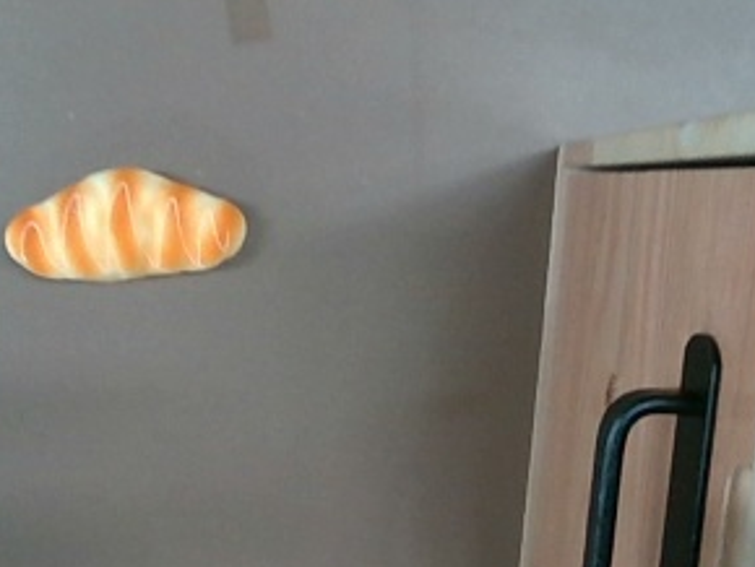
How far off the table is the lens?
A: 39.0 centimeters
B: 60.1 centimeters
B
